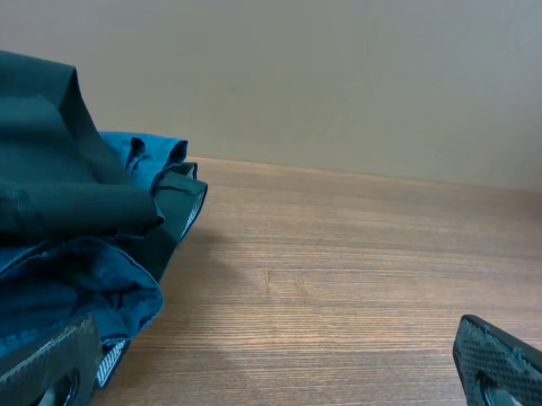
**Quick check: fingertips to the black fabric at pixel [15, 191], along the approach axis, how far? (in millimetres) Tell me briefly.**
Approx. 80 millimetres.

**Lateral shift needed to align the end effector with the black fabric at pixel [15, 191]? (in millimetres) Tell me briefly.**
Just about 120 millimetres left.

**What vertical jog, in the gripper frame, puts the fingertips in line with the black fabric at pixel [15, 191]? (in millimetres) Tell me briefly.**
5 millimetres up in the tool frame.

